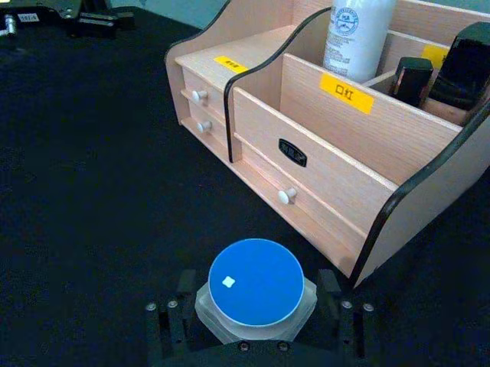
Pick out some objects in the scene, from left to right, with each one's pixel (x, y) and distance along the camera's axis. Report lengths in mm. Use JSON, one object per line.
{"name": "white bottle", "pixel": [356, 40], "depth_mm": 222}
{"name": "wooden desktop organizer", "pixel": [358, 170], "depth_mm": 180}

